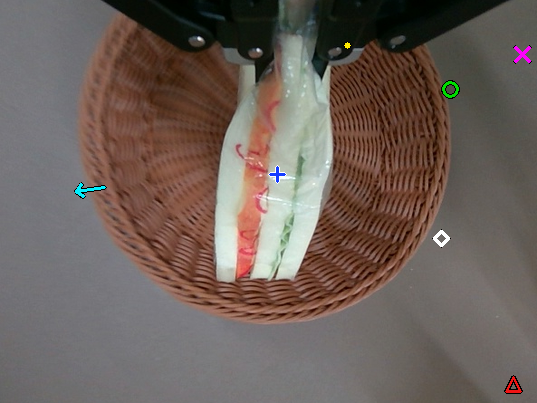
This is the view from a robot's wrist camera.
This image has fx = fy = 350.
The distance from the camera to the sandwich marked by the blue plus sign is 14.9 centimeters.
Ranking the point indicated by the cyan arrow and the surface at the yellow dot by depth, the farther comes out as the point indicated by the cyan arrow.
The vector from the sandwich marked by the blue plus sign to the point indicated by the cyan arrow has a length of 21.9 centimeters.
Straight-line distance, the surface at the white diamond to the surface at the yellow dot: 30.2 centimeters.
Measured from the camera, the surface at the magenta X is 38.3 centimeters away.
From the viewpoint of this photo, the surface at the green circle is 36.5 centimeters away.
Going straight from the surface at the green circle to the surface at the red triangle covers 31.2 centimeters.
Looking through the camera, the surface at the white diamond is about 36.1 centimeters away.
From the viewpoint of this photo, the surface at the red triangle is 37.4 centimeters away.
